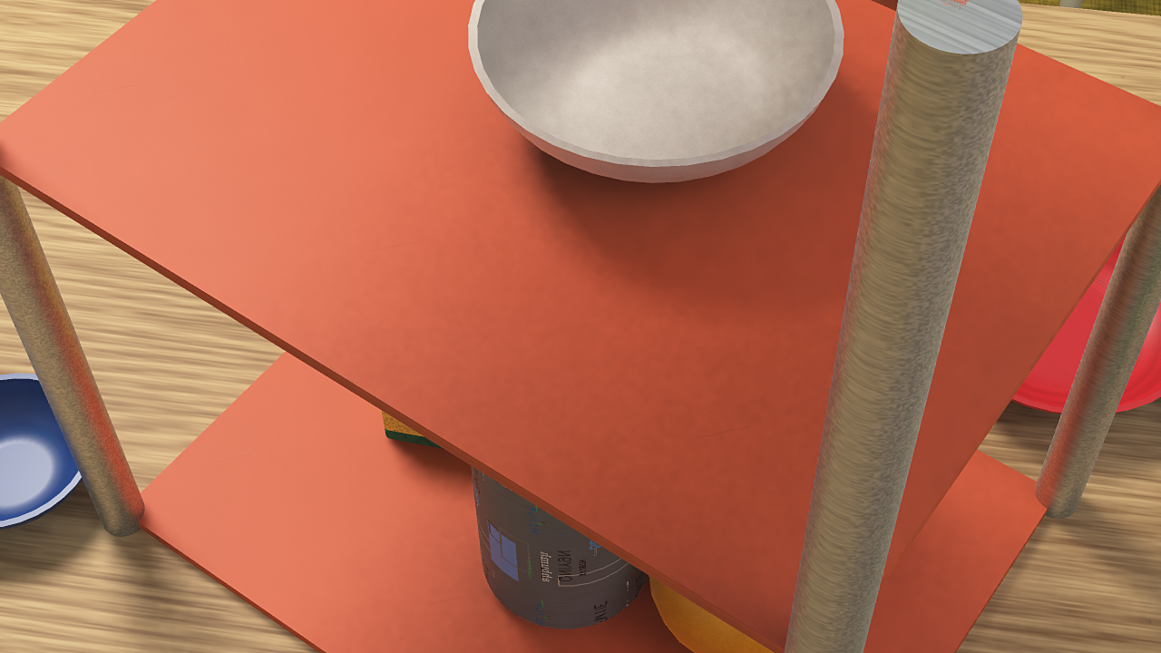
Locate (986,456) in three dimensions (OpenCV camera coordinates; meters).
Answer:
(0.184, 0.059, 0.785)

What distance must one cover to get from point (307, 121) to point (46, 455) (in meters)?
0.283

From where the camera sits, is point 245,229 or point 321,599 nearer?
point 245,229

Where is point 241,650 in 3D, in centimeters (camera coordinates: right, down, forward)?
(-14.4, 13.8, 73.7)

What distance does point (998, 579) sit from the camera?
2.450 ft

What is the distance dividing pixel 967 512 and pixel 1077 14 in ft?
1.136

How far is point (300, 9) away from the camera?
62.8 cm

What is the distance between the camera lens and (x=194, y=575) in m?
0.759

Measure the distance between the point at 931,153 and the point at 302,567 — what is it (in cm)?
51.4

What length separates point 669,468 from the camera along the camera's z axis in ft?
1.657

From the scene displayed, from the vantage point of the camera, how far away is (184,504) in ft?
2.542

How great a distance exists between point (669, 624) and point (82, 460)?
0.253 m

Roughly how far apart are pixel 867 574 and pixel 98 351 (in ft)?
1.724

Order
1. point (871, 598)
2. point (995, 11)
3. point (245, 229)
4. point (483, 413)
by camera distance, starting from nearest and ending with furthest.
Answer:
point (995, 11) < point (871, 598) < point (483, 413) < point (245, 229)

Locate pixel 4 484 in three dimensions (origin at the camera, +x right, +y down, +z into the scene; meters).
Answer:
(-0.261, 0.072, 0.784)

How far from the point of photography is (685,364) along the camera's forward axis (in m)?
0.528

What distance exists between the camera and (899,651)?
0.726 meters

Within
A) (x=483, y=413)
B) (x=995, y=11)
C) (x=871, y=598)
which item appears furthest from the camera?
(x=483, y=413)

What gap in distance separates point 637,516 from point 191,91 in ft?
0.756

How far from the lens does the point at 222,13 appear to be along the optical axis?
627 mm

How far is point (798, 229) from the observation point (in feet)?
1.839

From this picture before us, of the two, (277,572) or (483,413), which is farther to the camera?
(277,572)

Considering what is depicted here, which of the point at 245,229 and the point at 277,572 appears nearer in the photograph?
the point at 245,229
